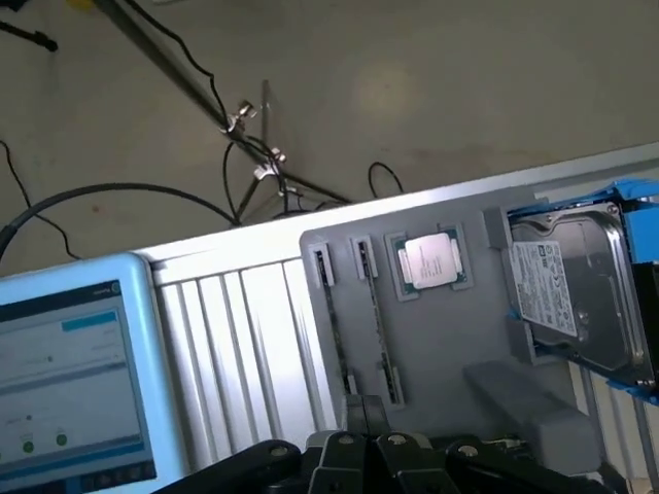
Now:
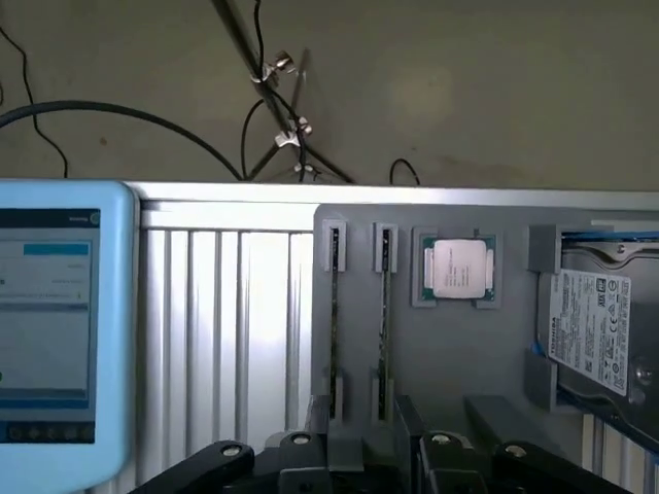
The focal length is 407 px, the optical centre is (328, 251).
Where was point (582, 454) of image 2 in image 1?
[575, 394]
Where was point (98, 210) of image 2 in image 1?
[117, 280]
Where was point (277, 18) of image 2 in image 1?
[231, 58]
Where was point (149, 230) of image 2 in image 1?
[162, 286]
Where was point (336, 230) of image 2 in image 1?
[319, 252]
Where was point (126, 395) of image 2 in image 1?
[174, 431]
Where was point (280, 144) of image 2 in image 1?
[260, 177]
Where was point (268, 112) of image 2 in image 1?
[241, 151]
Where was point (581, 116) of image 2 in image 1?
[534, 85]
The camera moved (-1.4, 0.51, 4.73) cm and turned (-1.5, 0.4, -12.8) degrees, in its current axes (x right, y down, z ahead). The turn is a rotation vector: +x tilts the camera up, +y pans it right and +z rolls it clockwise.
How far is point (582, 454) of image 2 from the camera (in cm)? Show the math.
Same point in image 1: (575, 394)
Lens distortion: small
Without the rotation = (575, 394) rotated by (1.5, -0.4, 12.8) degrees = (533, 432)
Shift in x = 533 − 582 = -49 px
Pixels from centre = 533 − 328 = 205 px
Depth = (focal length × move right − pixels from centre × move ahead) / shift = (407 × (-1.4) − 205 × 4.73) / (-49) = (-569.8 − 969.65) / (-49) = -1539.45 / (-49) = 31.4 cm
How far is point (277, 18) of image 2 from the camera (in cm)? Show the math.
Same point in image 1: (231, 58)
Lens distortion: small
Without the rotation = (231, 58) rotated by (1.5, -0.4, 12.8) degrees = (274, 27)
Shift in y = 27 − 18 = 9 px, too small to triangulate
Depth by eye ≈ 116.0 cm
